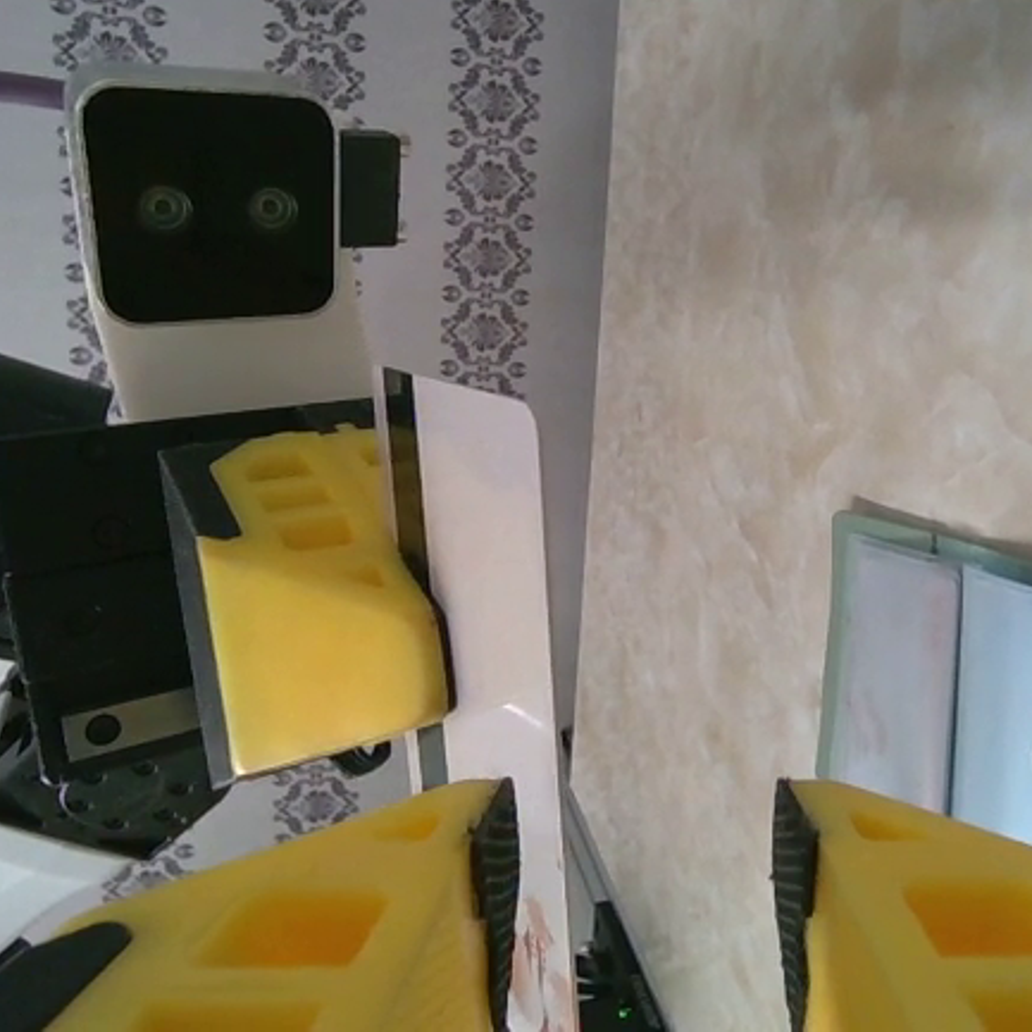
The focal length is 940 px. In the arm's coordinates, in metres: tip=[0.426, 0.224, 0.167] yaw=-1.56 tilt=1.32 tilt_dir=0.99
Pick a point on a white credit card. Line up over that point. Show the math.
White credit card: pixel (475, 580)
Spot straight below the gripper: right of the picture
Error right in the picture ~ -0.024 m
Error up in the picture ~ 0.024 m
Picture right, in the arm's axes = (cos(yaw), sin(yaw)) = (cos(-1.56), sin(-1.56)) = (0.011, -1.000)
Picture up, in the arm's axes = (-sin(yaw), cos(yaw)) = (1.000, 0.011)
Move = error right * picture right + error up * picture up = -0.024 * (0.011, -1.000) + 0.024 * (1.000, 0.011) = (0.024, 0.024) m
New position = tip + move = (0.426, 0.224) + (0.024, 0.024) = (0.450, 0.248) m
Distance to move = sqrt(0.024**2 + 0.024**2) = 0.034 m
Lined up before moving (within 0.02 m)? 0.034 >= 0.02, so no
